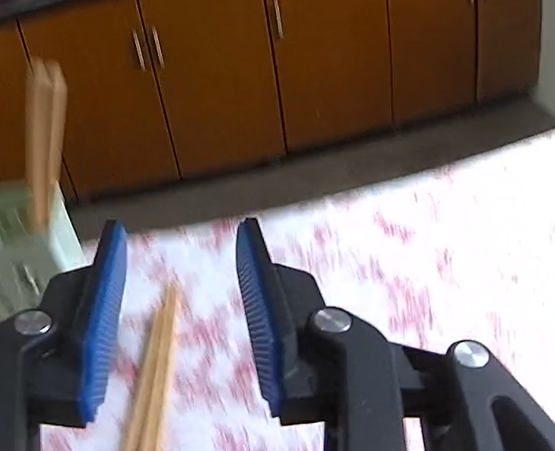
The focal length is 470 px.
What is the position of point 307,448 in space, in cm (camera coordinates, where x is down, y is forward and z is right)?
(14.9, 28.7, 2.6)

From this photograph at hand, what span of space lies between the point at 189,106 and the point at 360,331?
4.716ft

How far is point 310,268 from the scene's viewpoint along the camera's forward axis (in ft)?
1.376

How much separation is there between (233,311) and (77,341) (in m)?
0.316

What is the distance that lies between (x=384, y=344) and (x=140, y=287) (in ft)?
1.191

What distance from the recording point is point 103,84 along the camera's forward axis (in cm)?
131.7

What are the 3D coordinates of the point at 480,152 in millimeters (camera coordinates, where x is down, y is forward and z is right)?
(-226, 1594, 755)

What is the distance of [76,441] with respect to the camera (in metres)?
0.291

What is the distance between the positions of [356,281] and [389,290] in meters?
0.031

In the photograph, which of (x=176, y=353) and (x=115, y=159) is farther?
(x=115, y=159)

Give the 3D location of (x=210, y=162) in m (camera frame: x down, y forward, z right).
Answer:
(-0.216, 1.584, -0.228)

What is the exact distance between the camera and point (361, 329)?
0.086m

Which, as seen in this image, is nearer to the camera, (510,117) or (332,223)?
(332,223)

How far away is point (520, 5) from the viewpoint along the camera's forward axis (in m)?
1.501

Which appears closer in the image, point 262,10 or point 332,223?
point 332,223

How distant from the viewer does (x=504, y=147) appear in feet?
5.259

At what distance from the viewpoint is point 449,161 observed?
5.171 feet

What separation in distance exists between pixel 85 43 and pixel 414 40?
109.6 centimetres

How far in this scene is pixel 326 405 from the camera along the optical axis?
0.077m

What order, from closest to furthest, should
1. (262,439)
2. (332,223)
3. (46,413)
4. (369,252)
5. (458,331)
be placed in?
1. (46,413)
2. (262,439)
3. (458,331)
4. (369,252)
5. (332,223)

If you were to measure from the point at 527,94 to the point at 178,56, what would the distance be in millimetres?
1552

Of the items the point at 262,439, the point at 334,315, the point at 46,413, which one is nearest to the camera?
the point at 46,413

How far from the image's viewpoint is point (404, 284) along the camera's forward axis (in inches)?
15.43
